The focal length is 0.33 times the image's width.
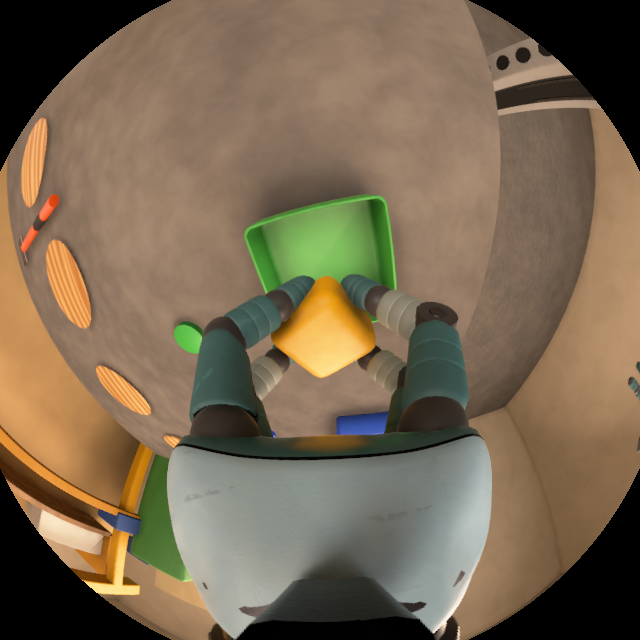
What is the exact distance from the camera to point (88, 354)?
1.151 feet

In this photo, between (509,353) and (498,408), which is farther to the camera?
(498,408)

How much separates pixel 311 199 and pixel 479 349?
1.989m

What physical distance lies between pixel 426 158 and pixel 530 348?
2755mm

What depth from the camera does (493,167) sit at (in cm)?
15.9

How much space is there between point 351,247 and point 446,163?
16.2 centimetres

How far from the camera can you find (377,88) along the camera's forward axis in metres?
0.123

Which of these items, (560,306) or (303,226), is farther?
(560,306)

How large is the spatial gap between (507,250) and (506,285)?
29.1 centimetres

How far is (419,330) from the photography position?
69 mm

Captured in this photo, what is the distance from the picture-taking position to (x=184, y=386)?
38.7 centimetres

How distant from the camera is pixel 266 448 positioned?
0.034m

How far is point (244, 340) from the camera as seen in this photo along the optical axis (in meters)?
0.080

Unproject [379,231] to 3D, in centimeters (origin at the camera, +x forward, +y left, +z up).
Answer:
(20.3, -6.2, 9.2)

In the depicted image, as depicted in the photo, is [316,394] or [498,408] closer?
[316,394]

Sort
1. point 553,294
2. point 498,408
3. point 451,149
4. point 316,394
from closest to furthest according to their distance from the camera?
point 451,149 → point 316,394 → point 553,294 → point 498,408

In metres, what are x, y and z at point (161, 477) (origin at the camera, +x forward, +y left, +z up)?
(0.781, 0.968, -0.962)

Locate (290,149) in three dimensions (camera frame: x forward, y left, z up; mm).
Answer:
(170, 31, 177)

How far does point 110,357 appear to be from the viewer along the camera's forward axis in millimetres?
349

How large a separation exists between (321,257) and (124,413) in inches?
37.54

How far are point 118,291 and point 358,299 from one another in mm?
404

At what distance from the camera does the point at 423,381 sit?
4.9 cm

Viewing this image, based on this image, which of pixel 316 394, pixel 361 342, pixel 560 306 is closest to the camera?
pixel 361 342
